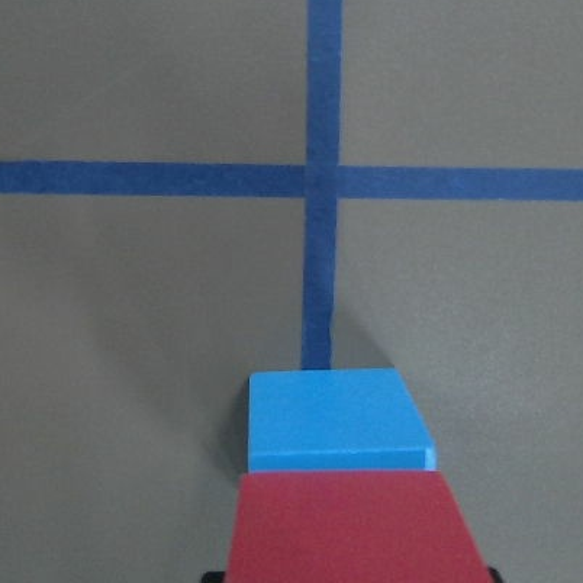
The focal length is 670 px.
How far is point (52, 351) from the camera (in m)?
0.212
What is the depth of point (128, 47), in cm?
19.3
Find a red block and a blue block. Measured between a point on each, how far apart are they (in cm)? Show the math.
Red block: at (377, 525), depth ≈ 14.1 cm
Blue block: at (316, 419), depth ≈ 18.6 cm
Offset in the image plane ≈ 1.5 cm
Depth offset = 18.6 − 14.1 = 4.5 cm
Straight-line distance = √(offset in the image plane² + depth offset²) = √(1.5² + 4.5²) = 4.7 cm
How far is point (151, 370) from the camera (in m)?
0.215
